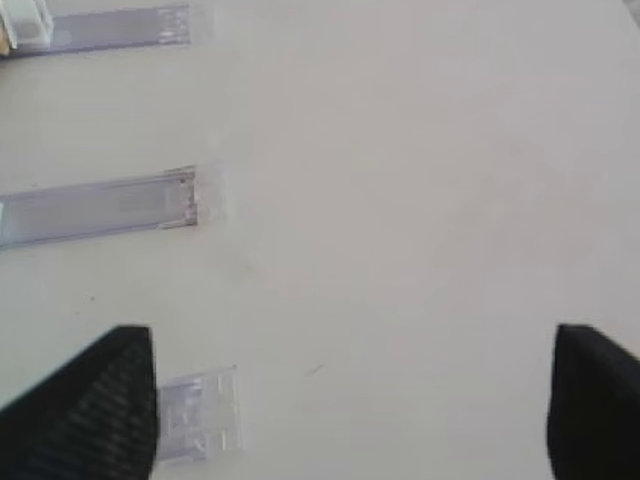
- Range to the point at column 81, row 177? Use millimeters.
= 415
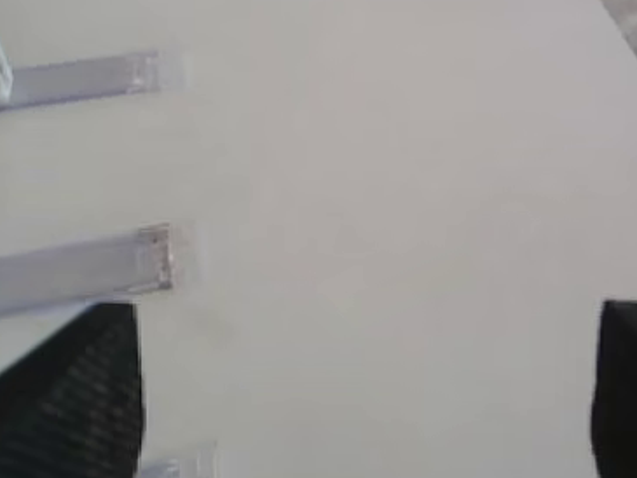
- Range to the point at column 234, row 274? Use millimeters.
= 424
